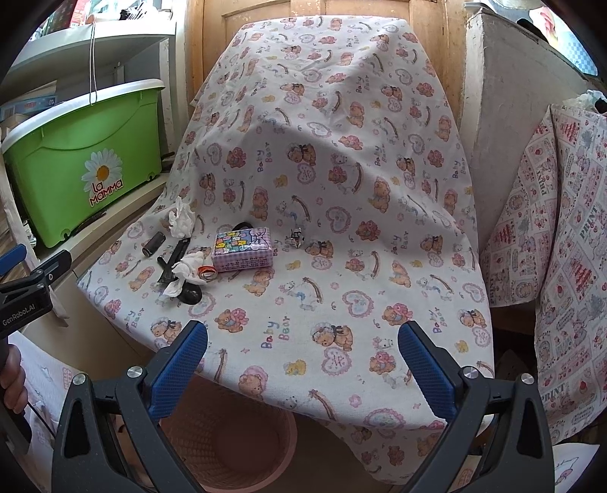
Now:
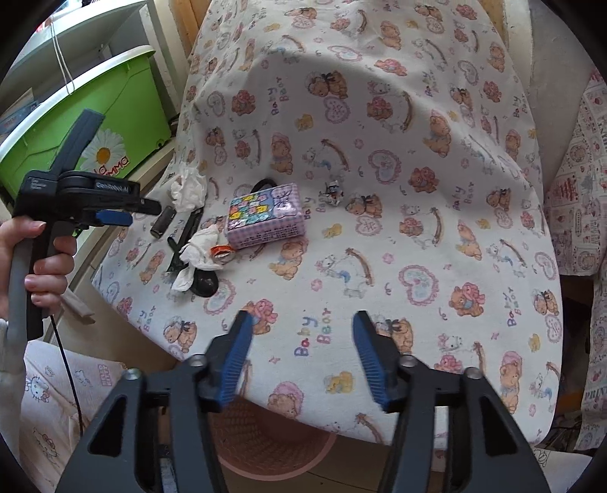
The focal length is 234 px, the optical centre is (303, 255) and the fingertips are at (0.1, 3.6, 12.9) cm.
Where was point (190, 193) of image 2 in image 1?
[182, 224]
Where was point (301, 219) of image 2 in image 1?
[271, 254]
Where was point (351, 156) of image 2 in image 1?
[312, 210]
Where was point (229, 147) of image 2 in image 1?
[218, 192]
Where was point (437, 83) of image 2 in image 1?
[387, 154]
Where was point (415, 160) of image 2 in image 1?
[361, 215]
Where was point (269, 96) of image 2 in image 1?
[257, 156]
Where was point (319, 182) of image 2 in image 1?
[286, 229]
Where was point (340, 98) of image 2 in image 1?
[310, 164]
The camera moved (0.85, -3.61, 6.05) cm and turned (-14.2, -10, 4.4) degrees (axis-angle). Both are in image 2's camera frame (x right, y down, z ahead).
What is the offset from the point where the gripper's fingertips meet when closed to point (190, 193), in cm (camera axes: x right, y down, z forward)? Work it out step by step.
Same point in image 1: (182, 224)
Lens distortion: too large to triangulate
Depth by eye ≈ 24.7 cm
Right of the camera ≈ -13.3 cm
Down from the camera ≈ -7.3 cm
Offset = (right, down, depth) - fingertips = (-13.3, -7.3, 24.7) - (0.1, 3.6, 12.9) = (-13.4, -10.9, 11.8) cm
Between the fingers? no
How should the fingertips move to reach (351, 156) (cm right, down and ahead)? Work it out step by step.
Same point in image 1: (312, 210)
Lens distortion: too large to triangulate
Depth by eye ≈ 21.3 cm
Right of the camera ≈ 4.7 cm
Down from the camera ≈ -9.8 cm
Offset = (right, down, depth) - fingertips = (4.7, -9.8, 21.3) - (0.1, 3.6, 12.9) = (4.6, -13.4, 8.4) cm
Between the fingers? no
